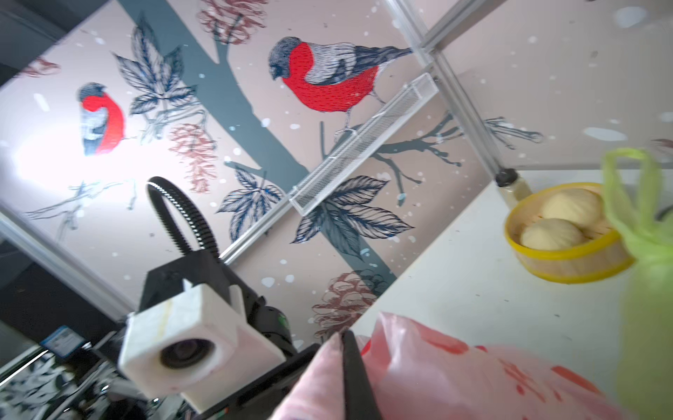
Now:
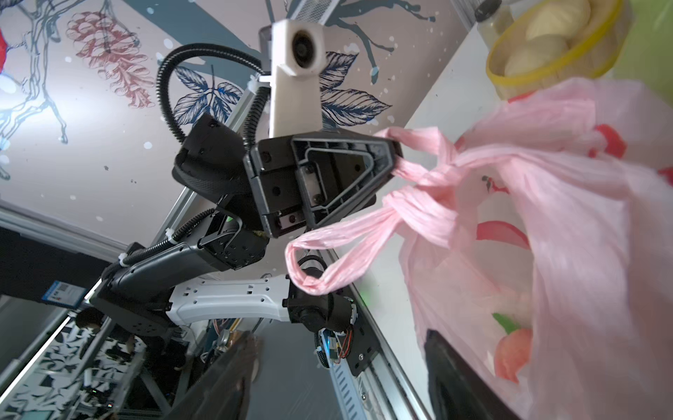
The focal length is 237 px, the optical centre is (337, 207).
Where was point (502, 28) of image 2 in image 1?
[520, 196]
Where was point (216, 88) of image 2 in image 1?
[263, 188]
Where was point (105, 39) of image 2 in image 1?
[192, 142]
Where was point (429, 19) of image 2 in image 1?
[456, 164]
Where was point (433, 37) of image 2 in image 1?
[458, 178]
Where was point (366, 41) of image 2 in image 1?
[397, 172]
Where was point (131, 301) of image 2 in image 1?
moved
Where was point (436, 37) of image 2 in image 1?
[461, 179]
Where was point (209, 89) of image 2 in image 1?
[257, 188]
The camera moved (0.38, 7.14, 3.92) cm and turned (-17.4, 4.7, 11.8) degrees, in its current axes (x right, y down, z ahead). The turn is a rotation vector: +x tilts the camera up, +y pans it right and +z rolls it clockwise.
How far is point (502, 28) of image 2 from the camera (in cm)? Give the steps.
In image 1: (520, 196)
Lens distortion: small, but non-square pixels can throw off triangulation
Estimated depth ≈ 44.6 cm
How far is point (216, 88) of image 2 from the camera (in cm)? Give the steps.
In image 1: (263, 188)
Lens distortion: small, but non-square pixels can throw off triangulation
Estimated depth ≈ 55.1 cm
